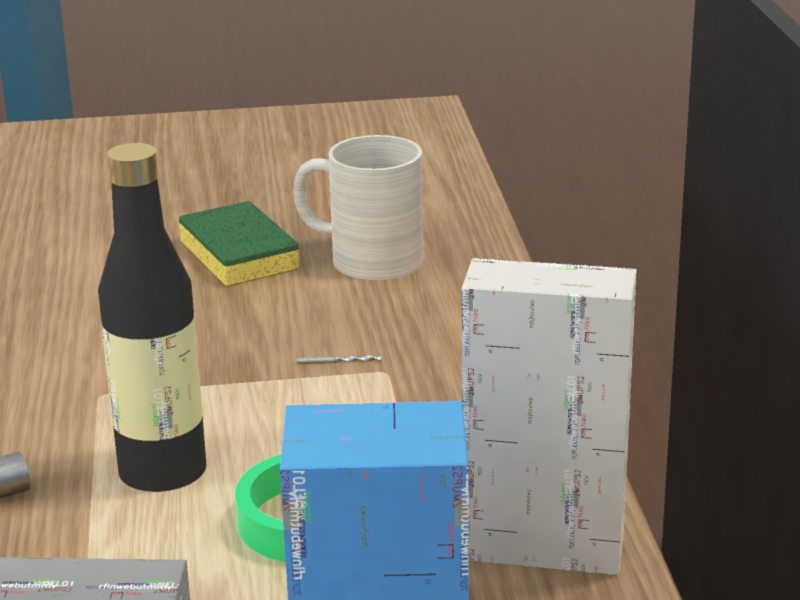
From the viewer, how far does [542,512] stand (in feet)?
3.368

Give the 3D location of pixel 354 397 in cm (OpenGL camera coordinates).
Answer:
(-3.3, -7.1, -123.6)

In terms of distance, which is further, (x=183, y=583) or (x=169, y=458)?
(x=169, y=458)

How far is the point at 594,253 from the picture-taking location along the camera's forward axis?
113.69 inches

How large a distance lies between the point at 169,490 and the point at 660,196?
2.089 metres

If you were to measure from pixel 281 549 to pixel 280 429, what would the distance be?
159mm

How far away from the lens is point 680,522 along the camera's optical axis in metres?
2.014

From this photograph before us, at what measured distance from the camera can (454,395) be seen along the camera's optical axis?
4.056 ft

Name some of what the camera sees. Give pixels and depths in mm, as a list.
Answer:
- bottle (149, 335): 1077 mm
- mug (370, 205): 1378 mm

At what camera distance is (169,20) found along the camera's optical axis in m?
4.100

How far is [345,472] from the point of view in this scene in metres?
0.850

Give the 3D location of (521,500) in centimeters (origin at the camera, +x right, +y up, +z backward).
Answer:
(7.3, -12.1, -102.6)

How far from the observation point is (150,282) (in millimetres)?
1066

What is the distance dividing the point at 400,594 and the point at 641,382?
164.7cm

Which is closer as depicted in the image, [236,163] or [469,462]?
[469,462]

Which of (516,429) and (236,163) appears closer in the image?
(516,429)

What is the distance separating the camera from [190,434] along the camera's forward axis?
1.123m

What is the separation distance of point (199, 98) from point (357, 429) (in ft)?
9.195
